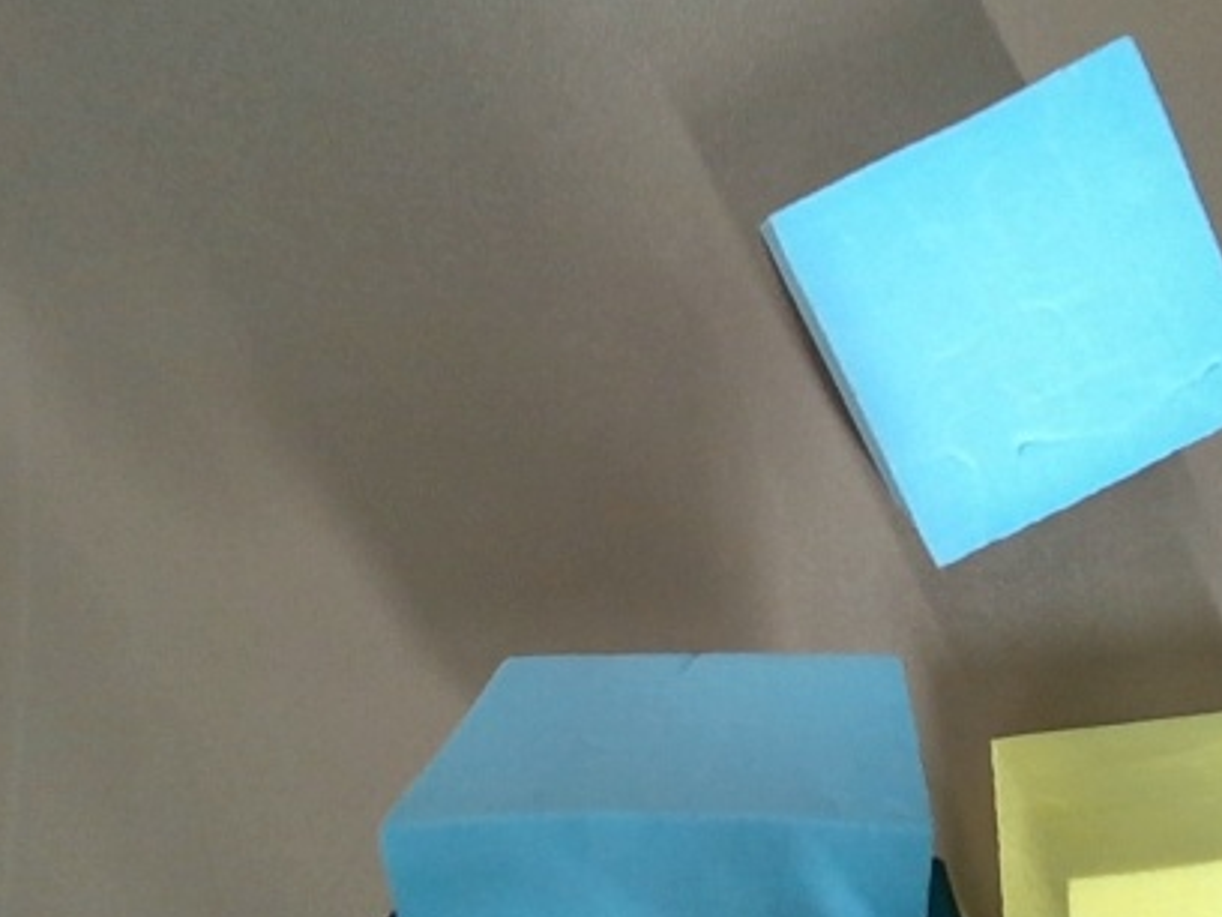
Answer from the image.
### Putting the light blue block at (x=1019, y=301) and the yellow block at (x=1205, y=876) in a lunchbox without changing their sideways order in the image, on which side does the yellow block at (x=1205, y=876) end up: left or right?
right

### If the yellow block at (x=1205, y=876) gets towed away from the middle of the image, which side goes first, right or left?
right

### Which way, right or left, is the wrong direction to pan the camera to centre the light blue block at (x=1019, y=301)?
left

